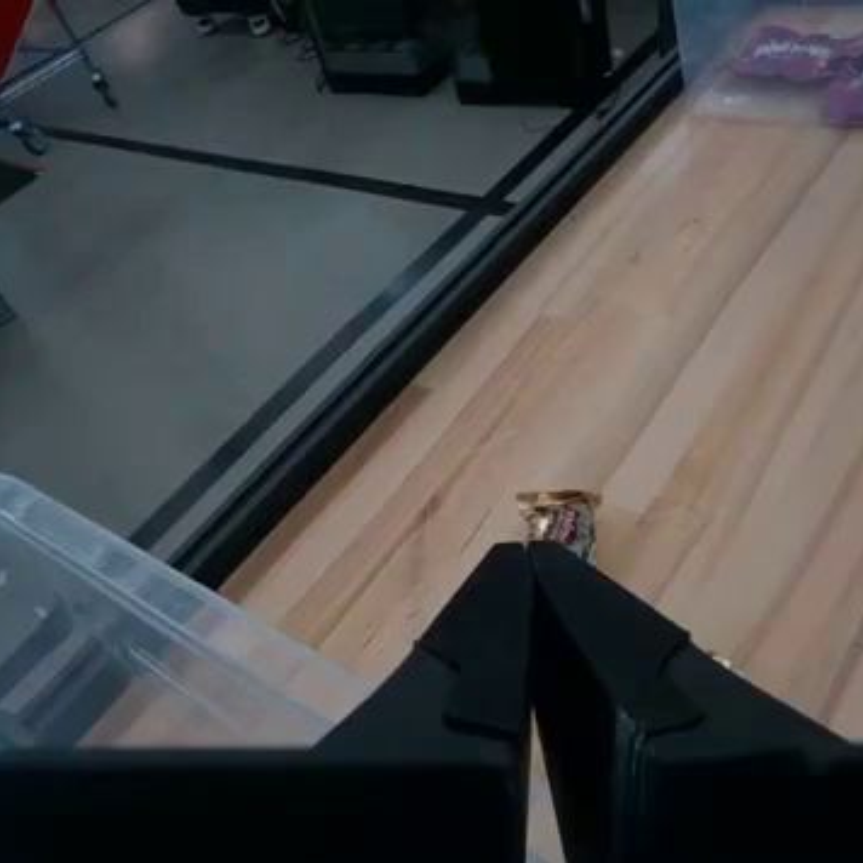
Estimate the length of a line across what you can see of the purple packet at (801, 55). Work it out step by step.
True size: about 5.4 cm
Edge pixels: (745, 48), (834, 60)
Size in pixels = sqrt((834 - 745)^2 + (60 - 48)^2) = 90 px
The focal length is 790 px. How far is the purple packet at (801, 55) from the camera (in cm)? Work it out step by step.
Distance from the camera = focal length * true size / size in pixels = 790 * 5.4 / 90 = 47.4 cm
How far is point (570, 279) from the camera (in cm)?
46.2
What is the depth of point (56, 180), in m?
3.088
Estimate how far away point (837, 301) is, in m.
0.395
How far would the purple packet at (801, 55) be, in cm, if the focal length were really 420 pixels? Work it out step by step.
Distance from the camera = focal length * true size / size in pixels = 420 * 5.4 / 90 = 25.2 cm
